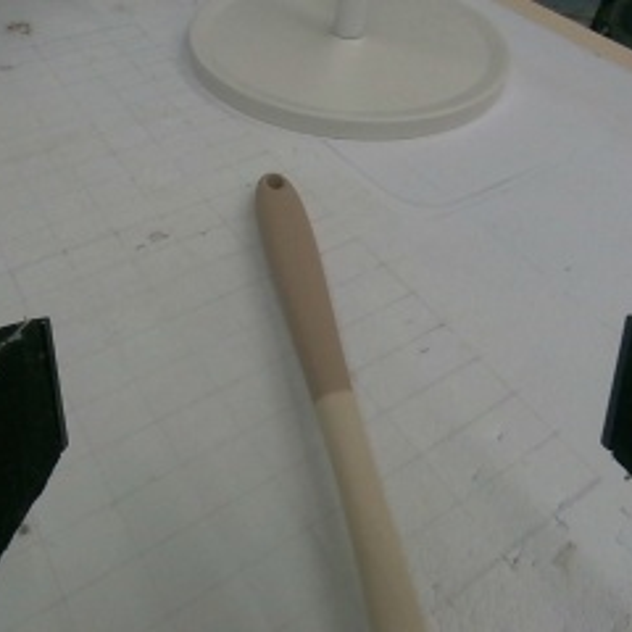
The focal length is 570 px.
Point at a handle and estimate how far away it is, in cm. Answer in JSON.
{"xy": [312, 317], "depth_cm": 22.0}
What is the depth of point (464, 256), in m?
0.26
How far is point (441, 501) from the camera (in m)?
0.19
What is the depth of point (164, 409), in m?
0.21
